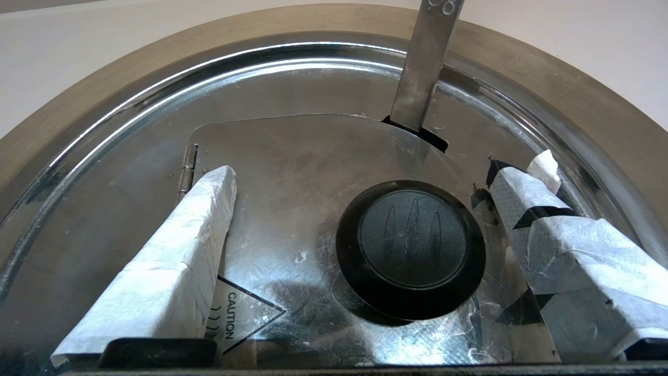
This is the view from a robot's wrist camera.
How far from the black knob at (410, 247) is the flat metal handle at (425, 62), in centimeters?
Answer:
8.0 cm
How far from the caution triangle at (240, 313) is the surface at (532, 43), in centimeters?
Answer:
19.6 cm
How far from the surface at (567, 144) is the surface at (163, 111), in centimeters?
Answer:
17.9 cm
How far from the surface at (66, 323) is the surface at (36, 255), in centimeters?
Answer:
3.0 cm
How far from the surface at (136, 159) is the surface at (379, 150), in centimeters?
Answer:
10.2 cm
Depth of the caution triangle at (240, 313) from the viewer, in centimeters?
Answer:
10.5 cm
